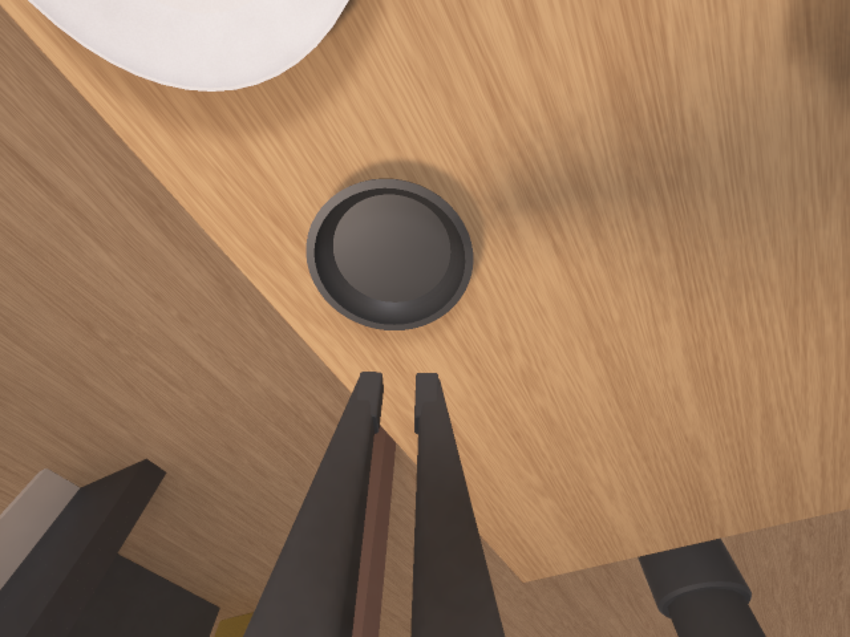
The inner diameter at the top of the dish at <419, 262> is 7.8 centimetres.
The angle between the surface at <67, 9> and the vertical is 56 degrees.
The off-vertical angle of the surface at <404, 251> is 90 degrees.
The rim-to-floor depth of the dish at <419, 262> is 1.3 centimetres.
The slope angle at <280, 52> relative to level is 33 degrees.
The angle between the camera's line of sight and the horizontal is 56 degrees.
